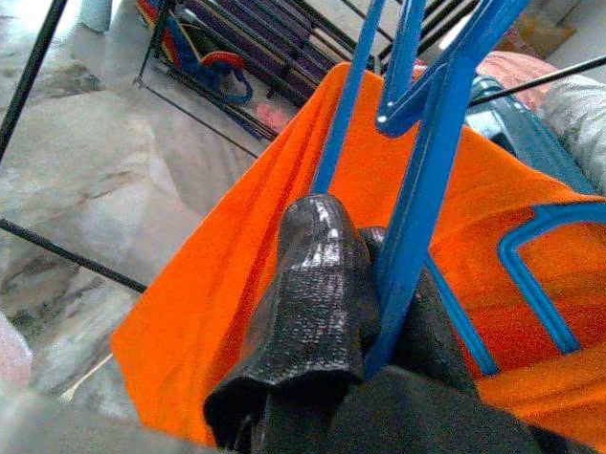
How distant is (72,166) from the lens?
91.7 centimetres

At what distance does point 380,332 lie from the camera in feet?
0.204

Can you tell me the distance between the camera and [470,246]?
23.8 centimetres

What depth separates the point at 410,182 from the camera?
0.071 meters

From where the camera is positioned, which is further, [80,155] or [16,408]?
[80,155]

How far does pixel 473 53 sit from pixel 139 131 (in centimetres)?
113.9

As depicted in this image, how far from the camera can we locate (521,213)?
22.4cm

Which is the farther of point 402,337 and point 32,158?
point 32,158

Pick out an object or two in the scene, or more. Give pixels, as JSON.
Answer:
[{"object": "blue hanger", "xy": [419, 188]}]

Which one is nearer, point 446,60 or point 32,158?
point 446,60

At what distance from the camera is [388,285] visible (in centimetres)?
6.5

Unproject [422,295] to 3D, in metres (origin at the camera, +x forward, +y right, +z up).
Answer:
(0.067, 0.021, -0.012)

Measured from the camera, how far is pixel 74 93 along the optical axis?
3.424ft

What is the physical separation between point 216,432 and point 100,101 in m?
1.201

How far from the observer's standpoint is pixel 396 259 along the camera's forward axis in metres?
0.066

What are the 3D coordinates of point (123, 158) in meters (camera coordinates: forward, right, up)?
(1.007, -0.461, 0.178)

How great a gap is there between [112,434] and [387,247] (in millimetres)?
52
